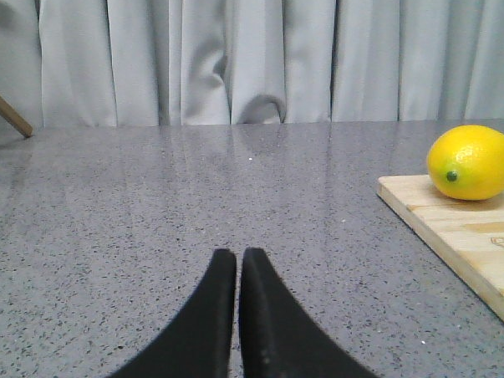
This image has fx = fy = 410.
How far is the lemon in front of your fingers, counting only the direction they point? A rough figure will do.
21 cm
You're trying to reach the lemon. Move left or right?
right
